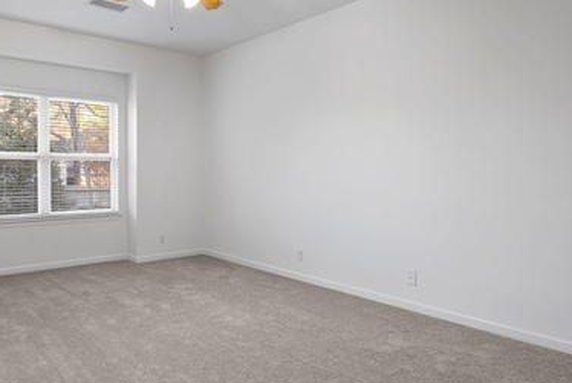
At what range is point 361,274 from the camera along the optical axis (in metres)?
4.52

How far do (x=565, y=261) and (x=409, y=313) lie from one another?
1189 millimetres

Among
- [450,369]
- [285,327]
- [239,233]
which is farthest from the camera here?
[239,233]

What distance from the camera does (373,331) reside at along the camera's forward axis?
3596 mm

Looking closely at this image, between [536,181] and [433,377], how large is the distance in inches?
60.4

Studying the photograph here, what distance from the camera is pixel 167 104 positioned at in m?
5.84

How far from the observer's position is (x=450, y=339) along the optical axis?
352cm

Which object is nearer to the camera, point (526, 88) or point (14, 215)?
point (526, 88)

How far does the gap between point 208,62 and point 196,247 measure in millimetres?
2511

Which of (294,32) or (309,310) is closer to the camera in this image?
(309,310)

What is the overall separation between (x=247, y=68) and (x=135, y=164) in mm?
1825

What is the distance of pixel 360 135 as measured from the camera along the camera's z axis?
4.48m

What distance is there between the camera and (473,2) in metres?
3.70

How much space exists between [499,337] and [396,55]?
231cm

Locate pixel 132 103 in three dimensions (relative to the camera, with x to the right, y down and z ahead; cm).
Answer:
(-195, -112, 560)

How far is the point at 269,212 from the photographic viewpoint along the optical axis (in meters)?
5.37

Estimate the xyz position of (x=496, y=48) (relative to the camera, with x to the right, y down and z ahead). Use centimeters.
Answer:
(148, -104, 361)

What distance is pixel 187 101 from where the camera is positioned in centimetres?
606

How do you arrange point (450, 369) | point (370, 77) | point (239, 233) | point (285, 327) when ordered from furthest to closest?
point (239, 233) → point (370, 77) → point (285, 327) → point (450, 369)

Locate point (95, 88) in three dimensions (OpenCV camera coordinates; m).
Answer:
(-2.37, -1.29, 5.42)

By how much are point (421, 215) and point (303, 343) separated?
153cm

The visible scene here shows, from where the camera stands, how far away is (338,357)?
3.07 metres

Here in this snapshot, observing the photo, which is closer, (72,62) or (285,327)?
(285,327)
